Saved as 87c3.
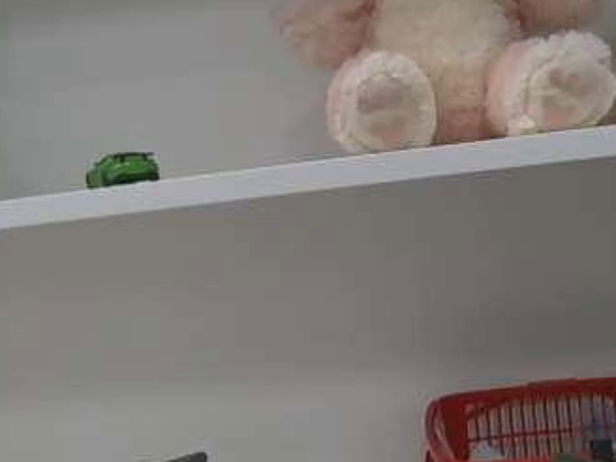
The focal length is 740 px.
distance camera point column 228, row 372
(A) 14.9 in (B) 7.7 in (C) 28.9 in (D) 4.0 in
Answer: (C)
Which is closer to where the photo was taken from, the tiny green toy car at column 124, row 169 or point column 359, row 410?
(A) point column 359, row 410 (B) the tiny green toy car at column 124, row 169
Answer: (B)
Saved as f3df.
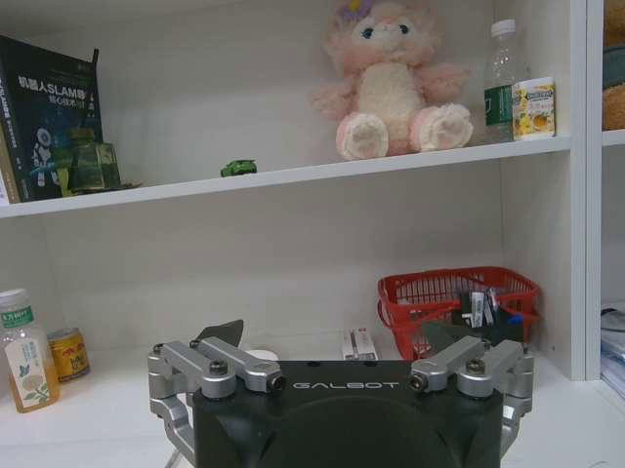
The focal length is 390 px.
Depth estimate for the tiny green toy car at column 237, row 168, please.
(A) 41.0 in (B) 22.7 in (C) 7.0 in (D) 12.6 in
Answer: (B)
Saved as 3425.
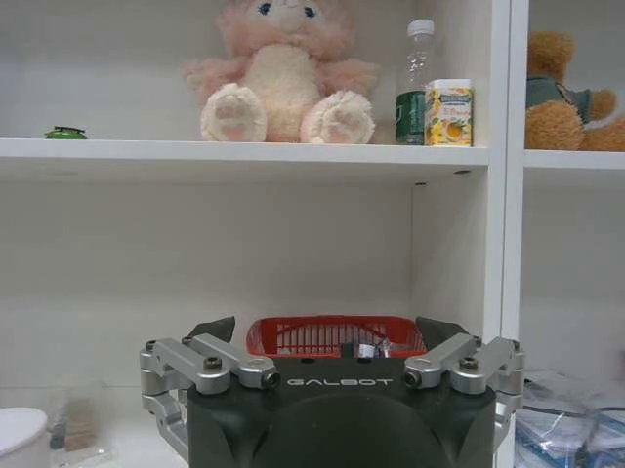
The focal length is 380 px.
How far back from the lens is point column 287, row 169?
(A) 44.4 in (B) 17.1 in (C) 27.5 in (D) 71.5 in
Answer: (B)
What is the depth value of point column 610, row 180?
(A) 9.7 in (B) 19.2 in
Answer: (B)
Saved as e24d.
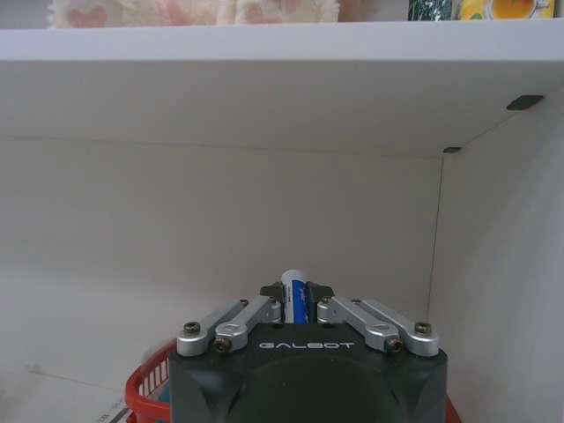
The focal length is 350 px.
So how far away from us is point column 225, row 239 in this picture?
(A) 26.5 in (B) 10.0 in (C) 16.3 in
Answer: (C)
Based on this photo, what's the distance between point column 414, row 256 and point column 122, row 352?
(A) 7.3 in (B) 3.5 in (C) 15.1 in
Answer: (C)
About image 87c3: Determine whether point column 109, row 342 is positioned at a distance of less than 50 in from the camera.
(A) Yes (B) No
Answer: (A)
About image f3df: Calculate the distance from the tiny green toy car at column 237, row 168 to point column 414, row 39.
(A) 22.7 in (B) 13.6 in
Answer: (B)
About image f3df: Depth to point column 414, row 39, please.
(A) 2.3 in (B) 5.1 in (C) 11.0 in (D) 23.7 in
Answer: (D)
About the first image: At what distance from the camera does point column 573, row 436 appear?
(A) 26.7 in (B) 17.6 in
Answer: (A)
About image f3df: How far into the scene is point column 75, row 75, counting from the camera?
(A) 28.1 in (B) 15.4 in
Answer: (A)
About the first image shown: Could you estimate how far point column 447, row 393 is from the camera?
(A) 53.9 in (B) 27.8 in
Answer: (B)
